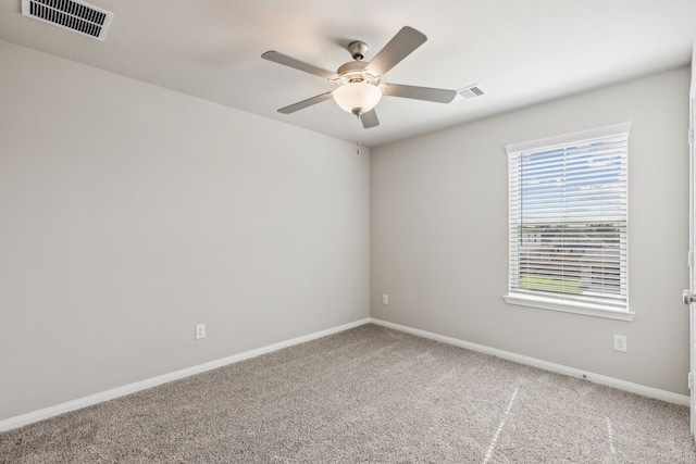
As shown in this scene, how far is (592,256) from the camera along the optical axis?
9.41 ft

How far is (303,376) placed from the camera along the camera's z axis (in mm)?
2934

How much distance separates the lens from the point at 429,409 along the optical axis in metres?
2.40

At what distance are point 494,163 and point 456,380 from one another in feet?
6.73

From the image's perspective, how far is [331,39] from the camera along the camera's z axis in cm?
209

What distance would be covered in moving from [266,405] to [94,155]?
2.15 meters

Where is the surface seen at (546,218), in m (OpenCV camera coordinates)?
(1.78, -0.12, 3.12)

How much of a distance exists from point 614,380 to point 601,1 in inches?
104

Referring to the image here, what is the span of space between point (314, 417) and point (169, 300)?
4.96 ft

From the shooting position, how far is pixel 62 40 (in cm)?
213

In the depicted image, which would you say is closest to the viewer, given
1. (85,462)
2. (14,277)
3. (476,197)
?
(85,462)

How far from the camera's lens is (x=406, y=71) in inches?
97.4

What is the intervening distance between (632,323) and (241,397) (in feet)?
9.77

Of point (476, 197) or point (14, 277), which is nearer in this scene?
point (14, 277)

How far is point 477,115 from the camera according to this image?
3387mm

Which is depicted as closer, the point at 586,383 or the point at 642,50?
the point at 642,50

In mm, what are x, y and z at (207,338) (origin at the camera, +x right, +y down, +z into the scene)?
(-1241, 939, 3072)

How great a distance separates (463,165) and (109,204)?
3191mm

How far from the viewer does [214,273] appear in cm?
312

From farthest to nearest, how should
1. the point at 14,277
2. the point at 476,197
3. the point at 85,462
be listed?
the point at 476,197, the point at 14,277, the point at 85,462

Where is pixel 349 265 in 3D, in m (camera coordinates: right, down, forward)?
(0.02, 0.42, 4.36)

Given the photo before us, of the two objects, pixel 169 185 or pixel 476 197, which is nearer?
pixel 169 185

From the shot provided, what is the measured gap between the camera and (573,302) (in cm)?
294
